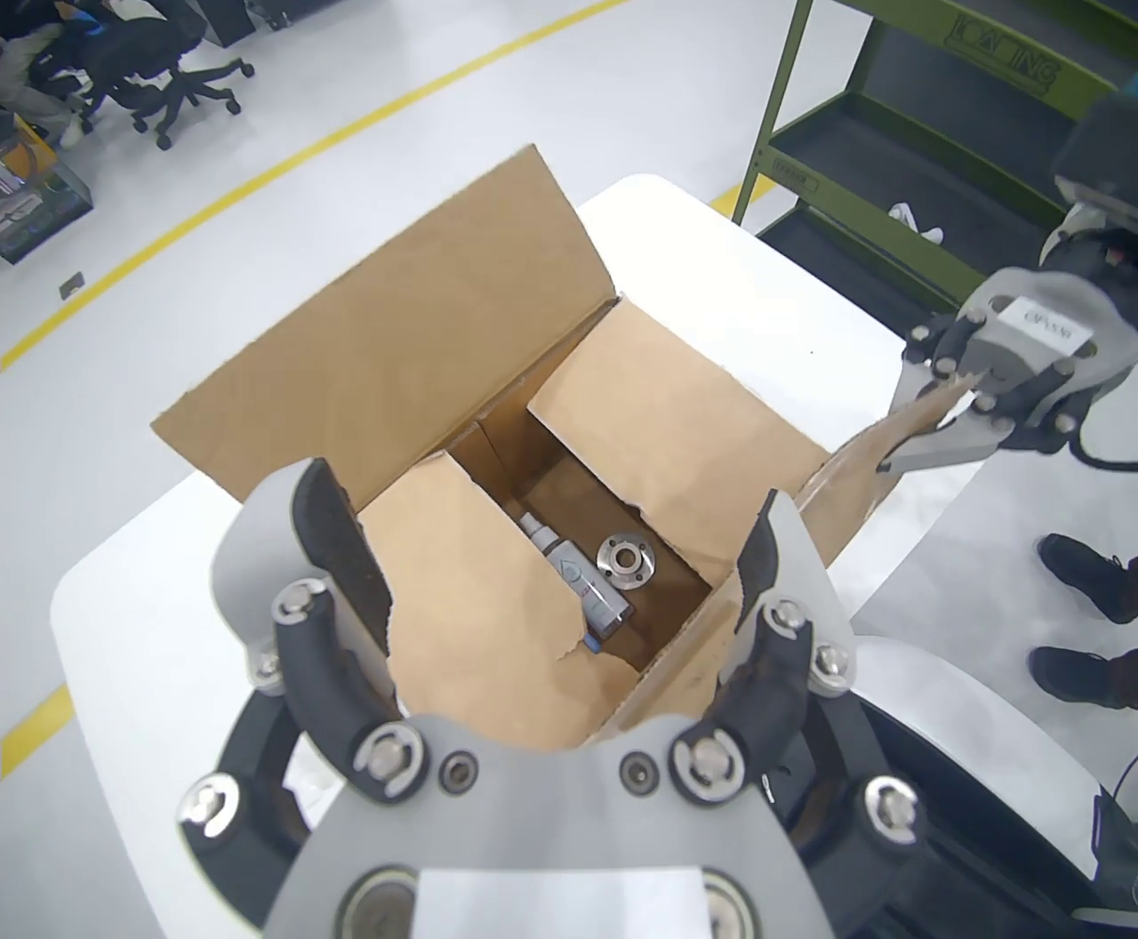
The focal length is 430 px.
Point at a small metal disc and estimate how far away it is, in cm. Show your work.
Pixel: (628, 559)
Endpoints: (608, 538), (646, 582)
Apparent size = sqrt((646 - 608)^2 + (582 - 538)^2) = 58 px
Real size ≈ 5.4 cm
Distance = focal length * real size / apparent size = 430 * 5.4 / 58 = 40.0 cm
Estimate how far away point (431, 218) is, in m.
0.27
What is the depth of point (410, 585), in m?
0.27
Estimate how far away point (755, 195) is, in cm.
148.3
